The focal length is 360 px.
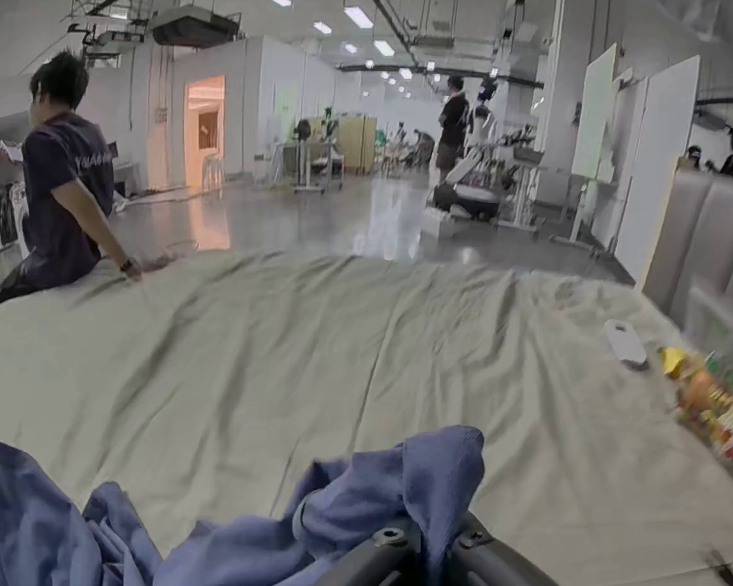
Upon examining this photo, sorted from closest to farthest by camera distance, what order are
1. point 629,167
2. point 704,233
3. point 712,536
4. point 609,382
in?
point 712,536, point 609,382, point 704,233, point 629,167

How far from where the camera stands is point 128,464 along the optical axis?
0.31 metres

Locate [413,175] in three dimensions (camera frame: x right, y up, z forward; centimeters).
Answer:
(79.3, 218.4, 644.3)

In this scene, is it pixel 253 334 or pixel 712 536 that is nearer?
pixel 712 536

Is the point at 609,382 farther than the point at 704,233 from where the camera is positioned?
No

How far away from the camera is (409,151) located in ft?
20.83

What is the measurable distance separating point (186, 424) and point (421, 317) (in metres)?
0.40

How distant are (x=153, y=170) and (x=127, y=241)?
12.021ft

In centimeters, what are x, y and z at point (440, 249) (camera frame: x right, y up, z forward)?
(56.8, 34.8, 277.1)

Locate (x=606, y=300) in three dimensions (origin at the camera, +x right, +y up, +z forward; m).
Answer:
(0.542, 0.001, 0.700)

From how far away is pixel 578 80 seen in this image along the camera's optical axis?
4146 mm

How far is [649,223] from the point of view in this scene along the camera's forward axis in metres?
2.07

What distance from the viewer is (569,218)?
4.37 meters

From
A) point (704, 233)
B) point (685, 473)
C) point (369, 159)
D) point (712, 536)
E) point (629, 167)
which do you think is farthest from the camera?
point (369, 159)

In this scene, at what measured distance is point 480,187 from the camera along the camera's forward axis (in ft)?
12.43

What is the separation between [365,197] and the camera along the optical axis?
15.931ft

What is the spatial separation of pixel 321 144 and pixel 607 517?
22.514ft

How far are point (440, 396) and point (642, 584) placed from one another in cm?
30.5

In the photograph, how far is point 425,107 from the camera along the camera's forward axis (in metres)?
6.19

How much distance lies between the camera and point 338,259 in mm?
891

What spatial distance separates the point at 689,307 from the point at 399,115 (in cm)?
690.8

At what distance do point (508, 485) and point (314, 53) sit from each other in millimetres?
7931

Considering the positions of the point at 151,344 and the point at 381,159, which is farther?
the point at 381,159
